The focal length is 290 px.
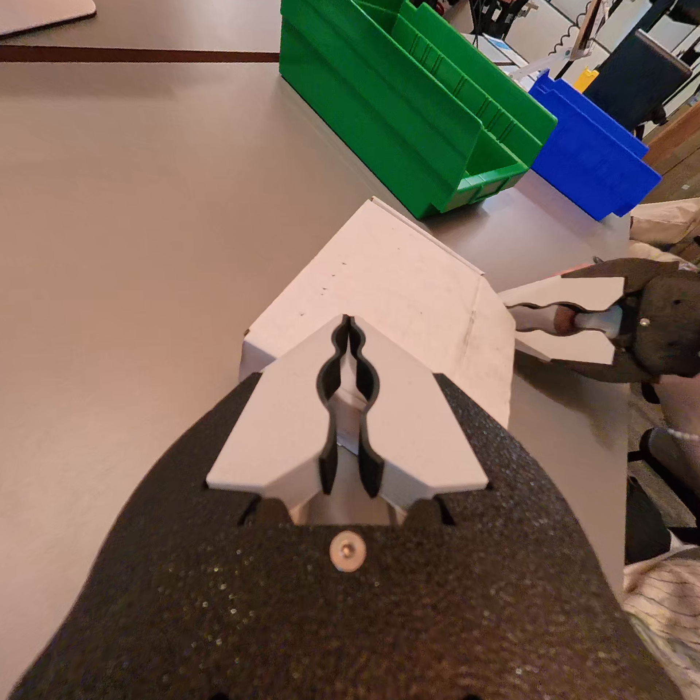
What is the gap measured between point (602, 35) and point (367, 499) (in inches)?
286.27

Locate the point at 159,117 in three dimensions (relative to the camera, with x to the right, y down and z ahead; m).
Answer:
(-0.162, -0.198, 0.250)

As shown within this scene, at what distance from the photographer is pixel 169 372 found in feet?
0.53

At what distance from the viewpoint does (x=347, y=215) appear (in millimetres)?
285

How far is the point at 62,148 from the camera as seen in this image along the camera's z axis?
20.1cm

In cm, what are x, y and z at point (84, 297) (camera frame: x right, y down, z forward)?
(-14.6, -2.9, 16.2)

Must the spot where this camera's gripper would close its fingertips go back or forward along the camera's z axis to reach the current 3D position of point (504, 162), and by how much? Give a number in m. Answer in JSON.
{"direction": "forward", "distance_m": 0.248}

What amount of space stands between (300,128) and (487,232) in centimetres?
25.6

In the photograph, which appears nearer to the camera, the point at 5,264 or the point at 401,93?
the point at 5,264

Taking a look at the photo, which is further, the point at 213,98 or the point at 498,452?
the point at 213,98

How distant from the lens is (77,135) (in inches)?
8.28

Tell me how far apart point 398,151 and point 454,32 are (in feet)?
0.77

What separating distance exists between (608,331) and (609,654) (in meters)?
0.26

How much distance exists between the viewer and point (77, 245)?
0.17m

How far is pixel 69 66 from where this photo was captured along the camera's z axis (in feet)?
0.78

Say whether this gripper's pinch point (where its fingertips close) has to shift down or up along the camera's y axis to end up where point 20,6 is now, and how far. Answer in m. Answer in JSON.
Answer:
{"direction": "up", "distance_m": 0.270}

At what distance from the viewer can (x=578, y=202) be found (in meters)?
0.59

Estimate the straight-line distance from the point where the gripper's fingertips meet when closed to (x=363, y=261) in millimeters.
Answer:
48

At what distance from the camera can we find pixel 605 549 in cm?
21.3

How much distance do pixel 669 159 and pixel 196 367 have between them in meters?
5.74

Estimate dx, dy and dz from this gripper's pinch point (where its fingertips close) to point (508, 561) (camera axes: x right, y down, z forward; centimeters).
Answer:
(2.6, 5.0, -10.4)

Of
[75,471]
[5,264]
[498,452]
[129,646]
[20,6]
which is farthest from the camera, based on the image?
[20,6]

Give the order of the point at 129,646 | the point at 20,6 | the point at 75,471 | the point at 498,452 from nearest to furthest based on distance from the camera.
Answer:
1. the point at 129,646
2. the point at 498,452
3. the point at 75,471
4. the point at 20,6

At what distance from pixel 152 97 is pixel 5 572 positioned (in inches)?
13.46

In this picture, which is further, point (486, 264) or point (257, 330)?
point (486, 264)

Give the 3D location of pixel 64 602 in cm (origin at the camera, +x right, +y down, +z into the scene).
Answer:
(-10.7, 9.4, 11.0)

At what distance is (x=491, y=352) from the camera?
0.19m
